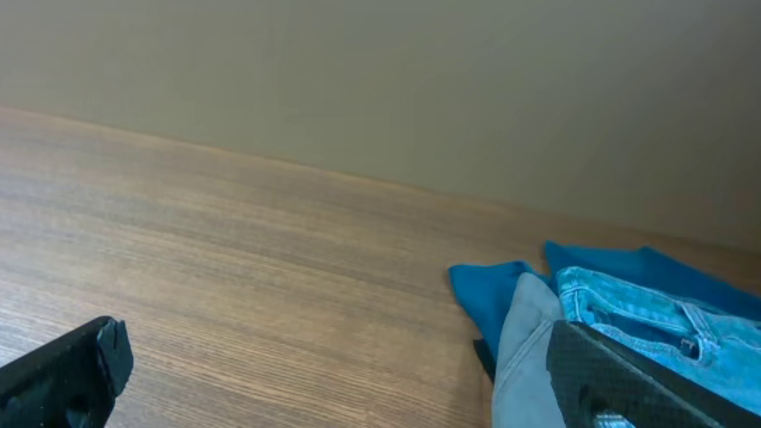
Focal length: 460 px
Laterally, the jeans located at 729,351 lie away from the gripper tips by 0.296 metres to the right.
The axial distance from the jaws to the jeans located at 729,351 is 0.187 metres.
The up/down offset of the jeans located at 729,351 from the tool axis, in the end effector's frame, is 0.195 metres down.
